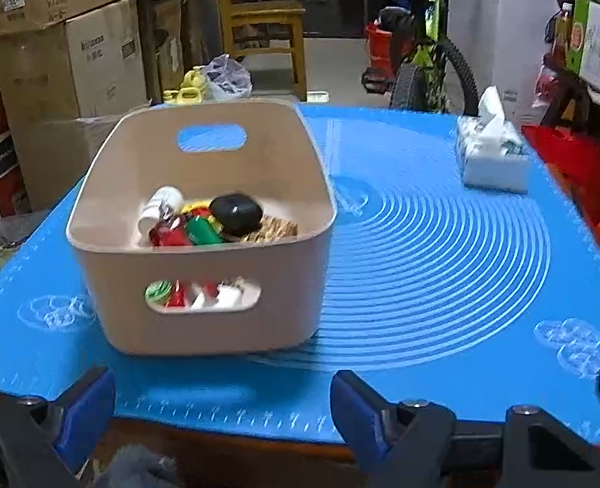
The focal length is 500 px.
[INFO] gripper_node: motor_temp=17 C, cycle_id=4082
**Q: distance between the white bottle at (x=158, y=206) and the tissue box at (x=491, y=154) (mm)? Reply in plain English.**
The white bottle at (x=158, y=206) and the tissue box at (x=491, y=154) are 431 millimetres apart.

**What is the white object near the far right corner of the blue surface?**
It is a tissue box with a tissue sticking out of the top.

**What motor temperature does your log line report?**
The log line reports a motor temperature of 17 C.

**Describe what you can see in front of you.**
A beige basket of small assorted items sits on a blue-covered table, with cardboard boxes, a chair and a bicycle in the background.

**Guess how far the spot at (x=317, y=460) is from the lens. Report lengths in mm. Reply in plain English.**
The spot at (x=317, y=460) sits 345 millimetres from the camera.

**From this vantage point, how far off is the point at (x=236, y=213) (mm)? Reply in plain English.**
The estimated depth of the point at (x=236, y=213) from the camera is 474 millimetres.

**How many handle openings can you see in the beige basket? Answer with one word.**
Two

